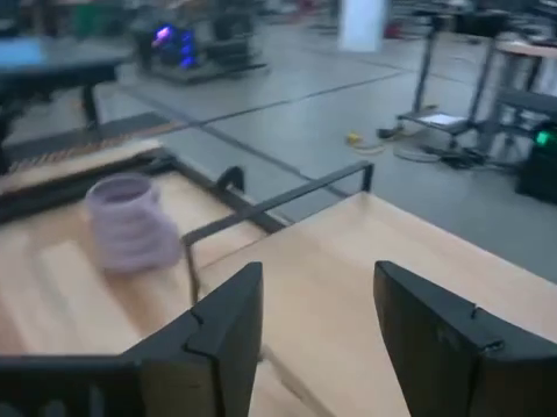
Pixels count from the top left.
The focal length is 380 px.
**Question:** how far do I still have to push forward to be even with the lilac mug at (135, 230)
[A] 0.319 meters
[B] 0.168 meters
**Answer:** [A] 0.319 meters

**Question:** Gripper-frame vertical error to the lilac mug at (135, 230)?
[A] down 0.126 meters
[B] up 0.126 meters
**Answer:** [A] down 0.126 meters

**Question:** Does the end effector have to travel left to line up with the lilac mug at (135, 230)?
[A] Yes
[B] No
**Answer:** [A] Yes

